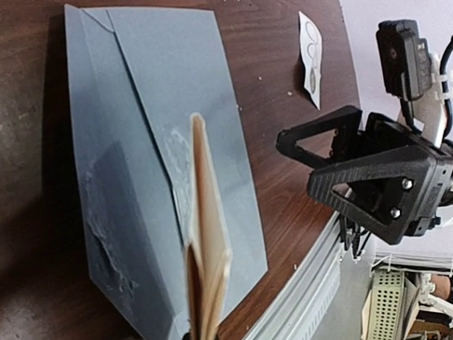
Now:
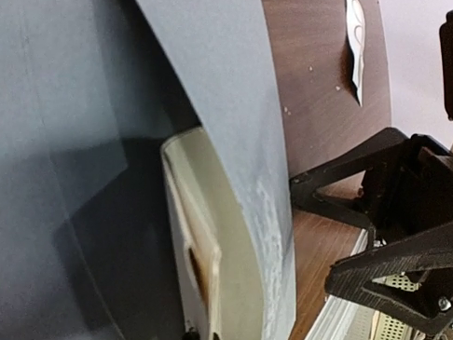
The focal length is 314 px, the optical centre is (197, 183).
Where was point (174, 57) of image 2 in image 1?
[156, 71]
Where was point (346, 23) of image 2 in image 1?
[299, 42]
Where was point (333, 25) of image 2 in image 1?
[284, 45]
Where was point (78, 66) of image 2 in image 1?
[107, 74]
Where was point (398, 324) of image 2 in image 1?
[388, 319]
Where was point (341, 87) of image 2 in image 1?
[294, 92]
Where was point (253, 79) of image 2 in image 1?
[208, 84]
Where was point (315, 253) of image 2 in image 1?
[277, 220]
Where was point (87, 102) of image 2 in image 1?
[112, 92]
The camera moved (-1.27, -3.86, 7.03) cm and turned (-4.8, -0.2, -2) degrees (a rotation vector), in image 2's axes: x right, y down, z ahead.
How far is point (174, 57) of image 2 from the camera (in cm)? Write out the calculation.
Same point in image 1: (156, 71)
Lens distortion: too large to triangulate
Depth ≈ 8.8 cm
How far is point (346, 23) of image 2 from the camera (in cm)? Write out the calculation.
Same point in image 1: (299, 42)
Lens distortion: too large to triangulate
Depth ≈ 24.7 cm
